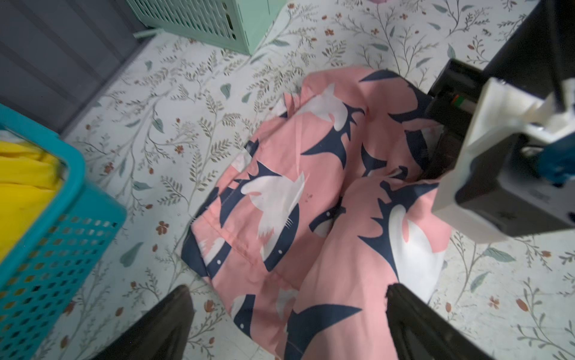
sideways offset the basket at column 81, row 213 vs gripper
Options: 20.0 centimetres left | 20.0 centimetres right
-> 20.0 centimetres left
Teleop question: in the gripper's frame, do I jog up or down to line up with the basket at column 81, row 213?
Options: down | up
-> down
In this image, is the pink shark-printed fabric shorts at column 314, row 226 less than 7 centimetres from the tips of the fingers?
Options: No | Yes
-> No
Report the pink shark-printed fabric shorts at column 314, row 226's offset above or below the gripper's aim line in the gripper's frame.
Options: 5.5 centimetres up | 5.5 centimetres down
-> 5.5 centimetres down
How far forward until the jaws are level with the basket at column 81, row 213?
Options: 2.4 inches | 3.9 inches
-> 3.9 inches
